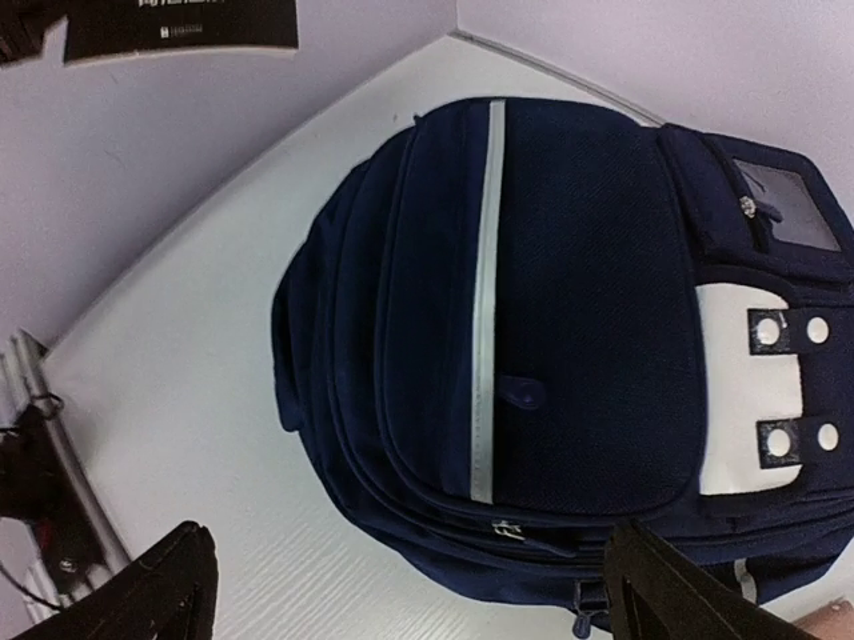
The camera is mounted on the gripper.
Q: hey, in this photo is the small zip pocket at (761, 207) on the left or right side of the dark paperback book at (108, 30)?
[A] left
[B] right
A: B
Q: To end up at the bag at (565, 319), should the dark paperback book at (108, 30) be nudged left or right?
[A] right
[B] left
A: A
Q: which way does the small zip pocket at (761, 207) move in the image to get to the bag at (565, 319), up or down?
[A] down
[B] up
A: A
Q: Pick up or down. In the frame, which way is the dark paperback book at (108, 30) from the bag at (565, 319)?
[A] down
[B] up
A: B
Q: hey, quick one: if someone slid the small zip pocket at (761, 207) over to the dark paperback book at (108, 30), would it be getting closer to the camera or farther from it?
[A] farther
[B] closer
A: B
